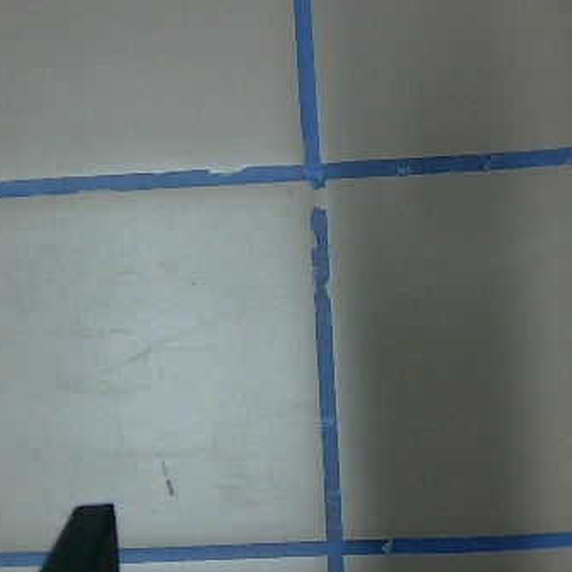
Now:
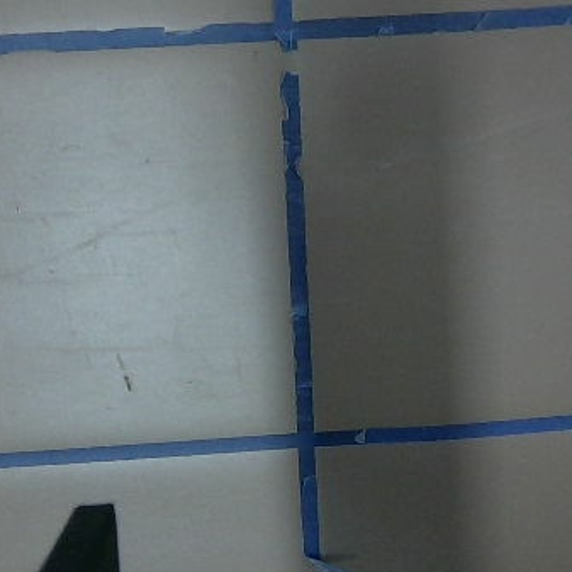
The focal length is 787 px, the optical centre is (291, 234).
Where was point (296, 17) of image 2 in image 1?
[324, 160]
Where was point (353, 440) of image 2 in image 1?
[381, 550]
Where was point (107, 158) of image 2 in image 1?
[158, 282]
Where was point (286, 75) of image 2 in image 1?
[315, 210]
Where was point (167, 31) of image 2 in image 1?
[212, 173]
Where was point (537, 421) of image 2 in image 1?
[559, 537]
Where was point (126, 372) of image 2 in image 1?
[168, 477]
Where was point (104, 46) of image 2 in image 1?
[158, 186]
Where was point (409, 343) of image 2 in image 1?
[432, 456]
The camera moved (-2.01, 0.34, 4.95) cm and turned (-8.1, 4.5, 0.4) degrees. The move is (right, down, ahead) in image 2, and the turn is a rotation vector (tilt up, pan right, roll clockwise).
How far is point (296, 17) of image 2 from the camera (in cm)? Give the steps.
Match in image 1: (324, 160)
Lens distortion: small
Corrected for the turn = (324, 160) rotated by (8.1, -4.5, -0.4) degrees = (261, 45)
Shift in x = 261 - 296 = -35 px
Pixels from centre = 261 - 291 = -30 px
Depth = (focal length * move right - pixels from centre * move ahead) / shift = (787 * (-2.01) - (-30) * 4.95) / (-35) = (-1581.87 - (-148.5)) / (-35) = -1433.37 / (-35) = 41.0 cm
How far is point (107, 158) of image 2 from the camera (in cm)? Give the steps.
Match in image 1: (158, 282)
Lens distortion: small
Corrected for the turn = (158, 282) rotated by (8.1, -4.5, -0.4) degrees = (93, 172)
Shift in x = 93 - 107 = -14 px
Pixels from centre = 93 - 291 = -198 px
Depth = (focal length * move right - pixels from centre * move ahead) / shift = (787 * (-2.01) - (-198) * 4.95) / (-14) = (-1581.87 - (-980.1)) / (-14) = -601.77 / (-14) = 43.0 cm
